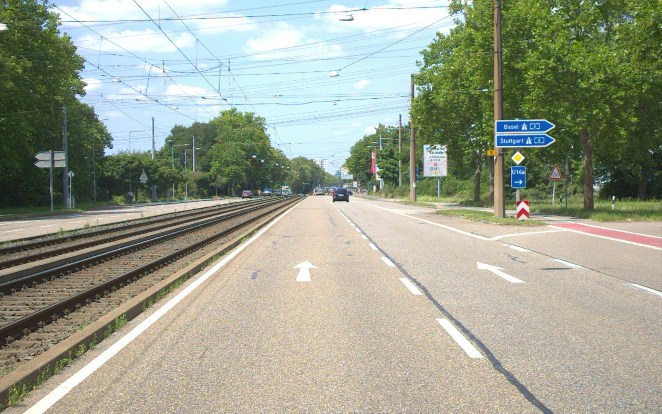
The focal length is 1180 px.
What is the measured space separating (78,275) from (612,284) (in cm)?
934

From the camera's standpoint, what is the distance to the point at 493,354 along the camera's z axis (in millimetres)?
10784

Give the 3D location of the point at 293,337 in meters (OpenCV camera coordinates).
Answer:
(-0.35, 1.35, 11.88)

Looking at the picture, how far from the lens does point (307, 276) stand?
19.8 m

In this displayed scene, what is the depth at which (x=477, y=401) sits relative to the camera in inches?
328

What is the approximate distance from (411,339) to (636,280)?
883 cm

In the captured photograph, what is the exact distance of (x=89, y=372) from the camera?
31.3 feet

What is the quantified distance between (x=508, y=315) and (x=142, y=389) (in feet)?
21.5

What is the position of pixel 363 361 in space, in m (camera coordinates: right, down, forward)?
(0.30, 1.38, 10.32)

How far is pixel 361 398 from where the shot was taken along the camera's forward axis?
8529 millimetres

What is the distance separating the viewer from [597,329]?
42.2ft

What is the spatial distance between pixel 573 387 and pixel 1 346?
538 cm

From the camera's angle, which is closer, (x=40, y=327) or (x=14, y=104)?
(x=40, y=327)

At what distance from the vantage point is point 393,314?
14.0m

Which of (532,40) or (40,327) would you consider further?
(532,40)

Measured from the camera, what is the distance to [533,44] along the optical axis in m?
53.7

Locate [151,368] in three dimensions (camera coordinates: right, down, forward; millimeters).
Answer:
(-1467, 1361, 9750)

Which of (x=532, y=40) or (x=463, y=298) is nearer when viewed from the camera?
(x=463, y=298)

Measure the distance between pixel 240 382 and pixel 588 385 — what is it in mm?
2706

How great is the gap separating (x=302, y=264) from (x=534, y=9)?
110 feet

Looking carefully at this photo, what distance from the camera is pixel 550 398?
864cm

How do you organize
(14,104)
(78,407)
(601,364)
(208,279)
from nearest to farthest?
1. (78,407)
2. (601,364)
3. (208,279)
4. (14,104)

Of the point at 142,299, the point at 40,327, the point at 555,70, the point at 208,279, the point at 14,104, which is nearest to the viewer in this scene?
the point at 40,327
